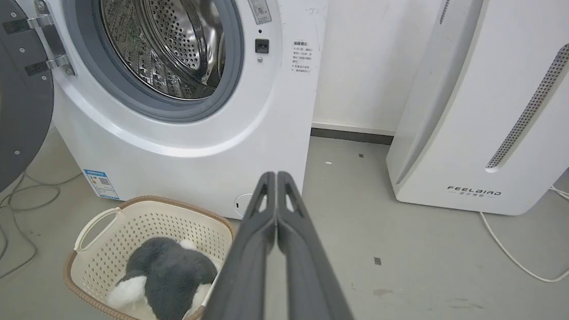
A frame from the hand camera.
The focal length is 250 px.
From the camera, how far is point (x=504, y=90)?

About 523 millimetres

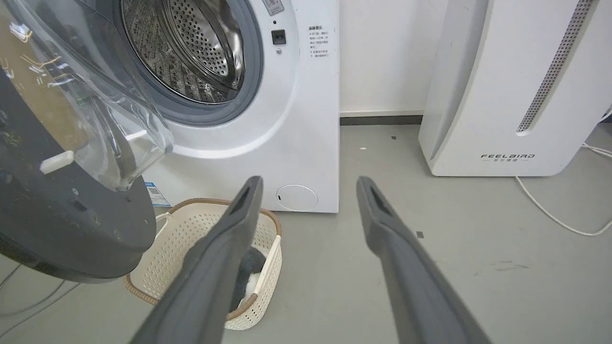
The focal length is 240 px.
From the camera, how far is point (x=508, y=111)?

About 548 millimetres

